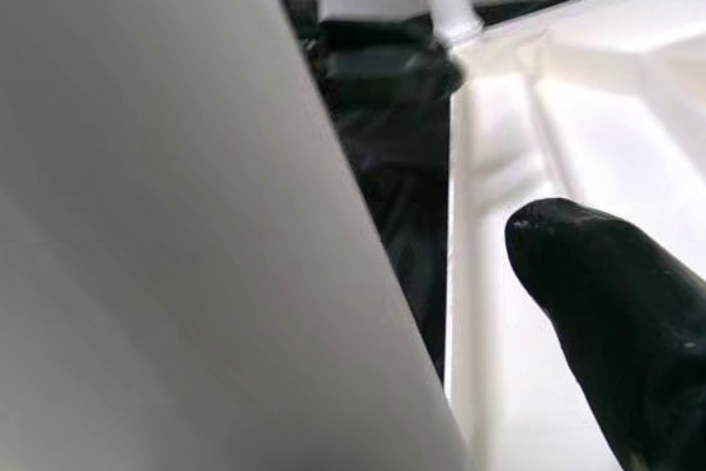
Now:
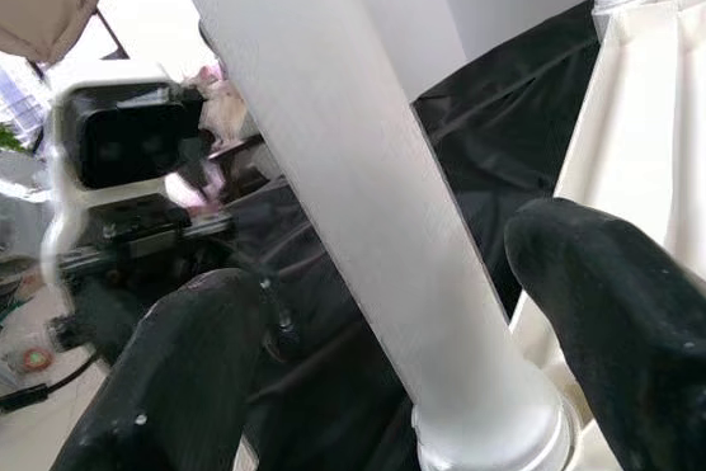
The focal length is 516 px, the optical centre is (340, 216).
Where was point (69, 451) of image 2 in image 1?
on the gripper
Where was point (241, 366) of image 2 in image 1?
on the gripper
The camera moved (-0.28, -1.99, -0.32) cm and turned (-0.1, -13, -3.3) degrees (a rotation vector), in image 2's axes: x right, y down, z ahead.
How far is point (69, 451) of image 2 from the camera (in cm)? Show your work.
In image 1: it moves with the camera, so can't triangulate
Depth ~ 6.2 cm
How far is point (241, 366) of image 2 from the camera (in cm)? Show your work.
In image 1: it moves with the camera, so can't triangulate
Depth ~ 8.6 cm
